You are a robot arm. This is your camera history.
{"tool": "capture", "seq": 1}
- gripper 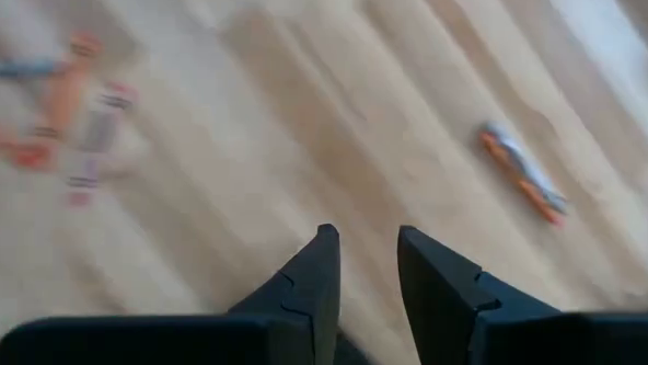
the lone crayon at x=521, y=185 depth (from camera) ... 26.3 centimetres.
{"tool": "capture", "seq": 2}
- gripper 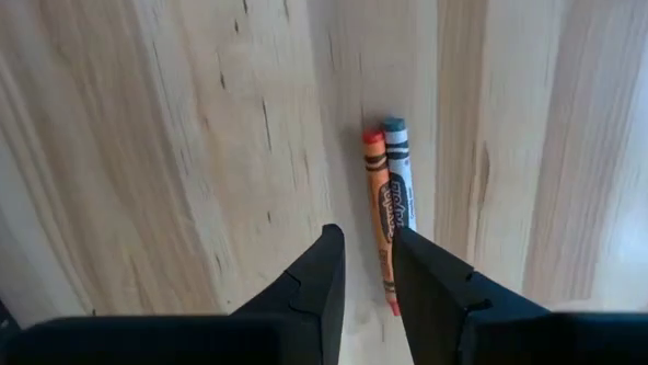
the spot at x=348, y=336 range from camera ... 18.1 centimetres.
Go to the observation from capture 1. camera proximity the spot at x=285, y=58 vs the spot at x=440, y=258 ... The spot at x=440, y=258.
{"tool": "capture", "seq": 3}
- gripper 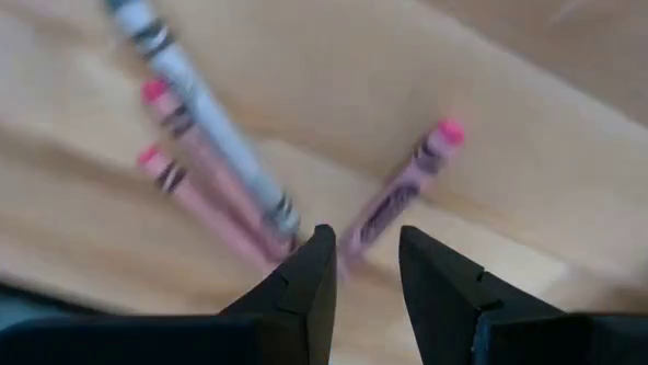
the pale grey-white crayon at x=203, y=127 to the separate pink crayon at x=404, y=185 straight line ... 6.4 centimetres.
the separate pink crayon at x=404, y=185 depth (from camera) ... 11.4 centimetres.
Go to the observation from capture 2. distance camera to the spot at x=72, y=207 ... 14.9 centimetres.
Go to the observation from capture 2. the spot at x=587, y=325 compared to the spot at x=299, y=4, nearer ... The spot at x=587, y=325.
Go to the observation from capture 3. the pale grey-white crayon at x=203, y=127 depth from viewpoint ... 10.4 centimetres.
